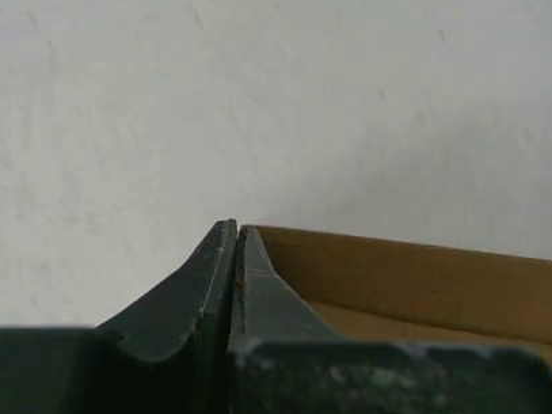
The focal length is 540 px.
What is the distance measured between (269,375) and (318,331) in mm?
49

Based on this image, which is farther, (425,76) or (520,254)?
(425,76)

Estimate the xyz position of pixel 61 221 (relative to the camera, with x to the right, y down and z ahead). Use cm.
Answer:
(-8.1, 0.6, 20.0)

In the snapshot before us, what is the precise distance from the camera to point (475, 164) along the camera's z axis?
19.1cm

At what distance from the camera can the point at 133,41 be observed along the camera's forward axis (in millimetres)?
225

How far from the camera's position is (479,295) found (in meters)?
0.164

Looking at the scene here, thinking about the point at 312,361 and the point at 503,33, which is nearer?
the point at 312,361

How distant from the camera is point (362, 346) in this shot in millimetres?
34

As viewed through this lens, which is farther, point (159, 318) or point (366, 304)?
point (366, 304)

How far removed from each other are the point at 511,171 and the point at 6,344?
186mm

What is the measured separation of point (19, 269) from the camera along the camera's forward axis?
195 mm

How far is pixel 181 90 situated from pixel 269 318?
0.150 meters

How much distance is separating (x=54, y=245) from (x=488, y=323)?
0.152 meters

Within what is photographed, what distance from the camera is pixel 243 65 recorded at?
0.215 metres

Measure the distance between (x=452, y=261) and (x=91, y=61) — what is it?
165mm

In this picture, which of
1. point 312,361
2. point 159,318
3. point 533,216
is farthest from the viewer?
point 533,216

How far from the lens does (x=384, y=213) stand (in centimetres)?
18.8

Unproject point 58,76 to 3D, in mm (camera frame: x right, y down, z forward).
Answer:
(-93, -56, 222)

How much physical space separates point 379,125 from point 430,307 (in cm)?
7.0

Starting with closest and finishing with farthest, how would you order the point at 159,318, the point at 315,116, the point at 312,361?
the point at 312,361 → the point at 159,318 → the point at 315,116

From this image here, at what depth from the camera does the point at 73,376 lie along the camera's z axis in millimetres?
33

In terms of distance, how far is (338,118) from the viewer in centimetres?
20.2

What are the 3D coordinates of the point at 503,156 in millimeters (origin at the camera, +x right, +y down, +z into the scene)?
(81, -18, 191)
